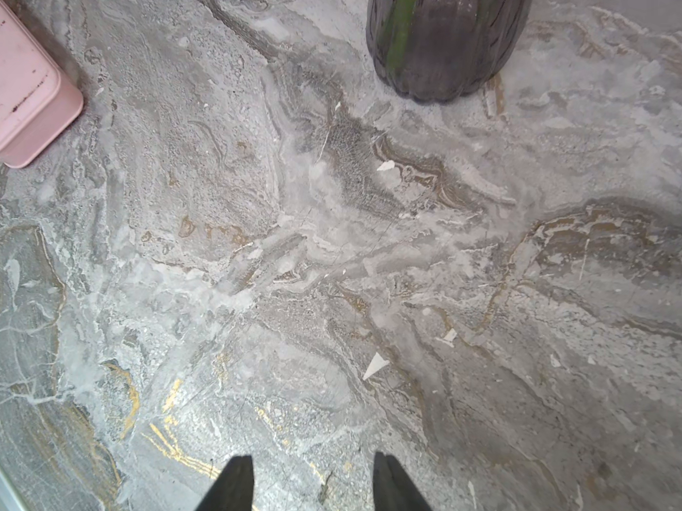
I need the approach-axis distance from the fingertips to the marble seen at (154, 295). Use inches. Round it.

The gripper's remaining advance to be level with the marble seen at (154, 295) is 6 inches.

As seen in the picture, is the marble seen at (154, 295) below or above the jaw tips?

The marble seen at (154, 295) appears above the jaw tips in the picture.

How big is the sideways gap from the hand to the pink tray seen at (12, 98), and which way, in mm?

Centering the tool tip on the pink tray seen at (12, 98) calls for a sideways translation of 257 millimetres to the left.

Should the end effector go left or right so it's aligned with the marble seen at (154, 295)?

Relative to my fingers, the marble seen at (154, 295) is on my left.

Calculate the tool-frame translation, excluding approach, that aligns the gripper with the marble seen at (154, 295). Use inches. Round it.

The in-plane displacement from the gripper axis to the marble seen at (154, 295) amounts to 5 inches to the left and 1 inch down.

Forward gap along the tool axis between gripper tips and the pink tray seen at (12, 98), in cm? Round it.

Projected onto the approach axis, the distance from the fingertips to the pink tray seen at (12, 98) comes to 24 centimetres.

